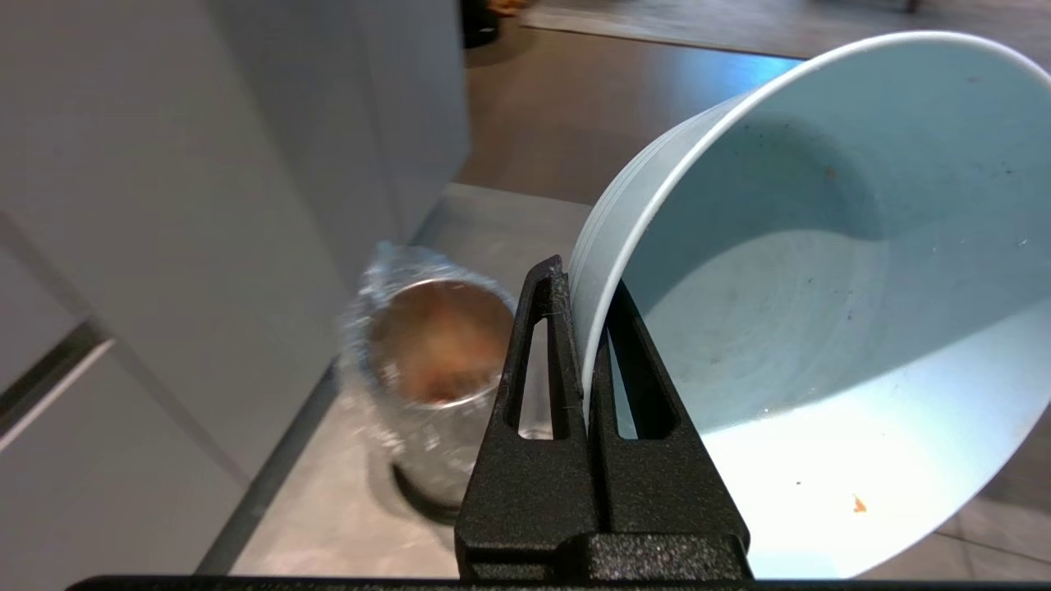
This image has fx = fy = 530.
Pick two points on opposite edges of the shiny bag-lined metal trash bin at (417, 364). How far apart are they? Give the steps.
Physical size ≈ 25.4 cm
Edges: (387, 457), (452, 261)
Apparent size = √((452 − 387)² + (457 − 261)²) = 206 px
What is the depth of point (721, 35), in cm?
187.6
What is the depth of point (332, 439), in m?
0.855
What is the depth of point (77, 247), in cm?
42.0
